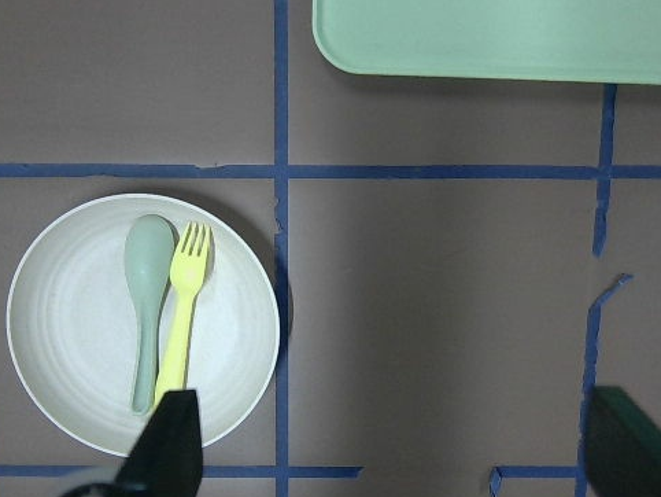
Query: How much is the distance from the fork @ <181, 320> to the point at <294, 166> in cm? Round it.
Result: 14 centimetres or so.
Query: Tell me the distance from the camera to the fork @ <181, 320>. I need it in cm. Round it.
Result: It's about 48 centimetres away.
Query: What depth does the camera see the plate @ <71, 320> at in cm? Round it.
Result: Approximately 49 centimetres.
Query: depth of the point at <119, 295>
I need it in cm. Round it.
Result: Looks like 49 centimetres.
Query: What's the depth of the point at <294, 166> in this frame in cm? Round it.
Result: Around 47 centimetres.
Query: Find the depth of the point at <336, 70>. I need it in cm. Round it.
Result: Around 46 centimetres.
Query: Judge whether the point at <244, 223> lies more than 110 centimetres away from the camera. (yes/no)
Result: no
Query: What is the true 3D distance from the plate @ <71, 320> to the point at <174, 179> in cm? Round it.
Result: That's roughly 13 centimetres.
